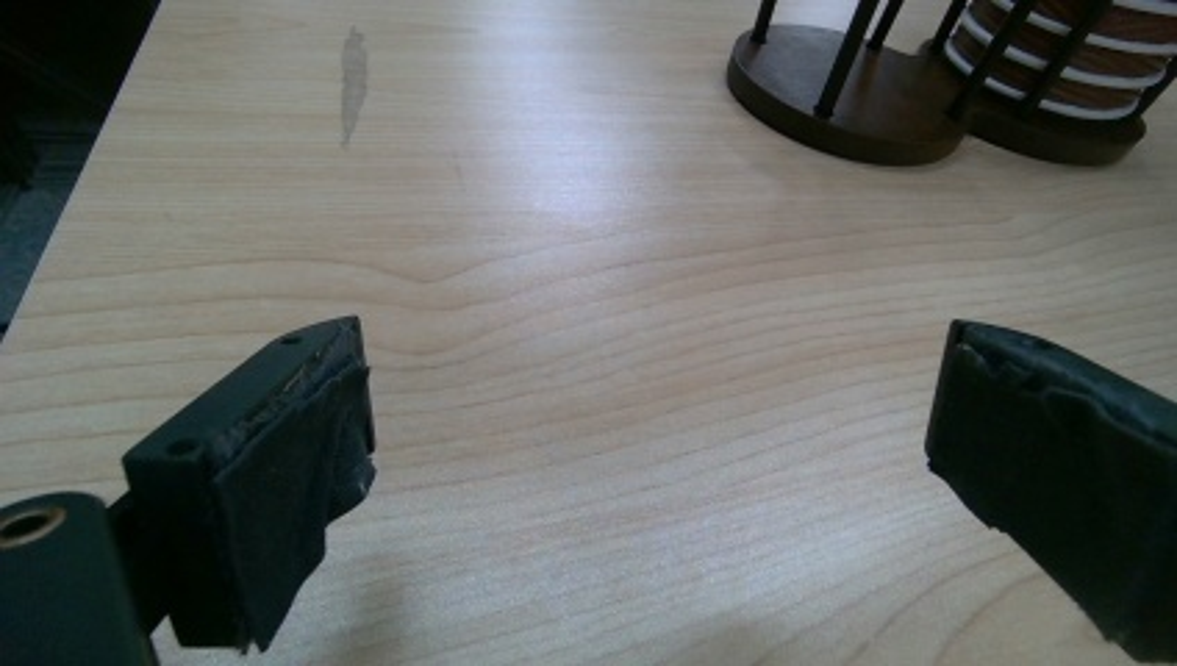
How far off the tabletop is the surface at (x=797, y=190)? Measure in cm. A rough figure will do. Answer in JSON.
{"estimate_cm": 0}
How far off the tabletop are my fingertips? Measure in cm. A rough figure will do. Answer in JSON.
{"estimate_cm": 3}
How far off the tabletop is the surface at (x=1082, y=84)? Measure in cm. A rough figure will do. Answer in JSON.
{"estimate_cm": 3}
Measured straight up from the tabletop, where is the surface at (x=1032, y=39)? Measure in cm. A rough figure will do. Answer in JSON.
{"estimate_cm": 4}
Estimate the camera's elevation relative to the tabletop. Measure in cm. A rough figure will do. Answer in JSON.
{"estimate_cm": 12}
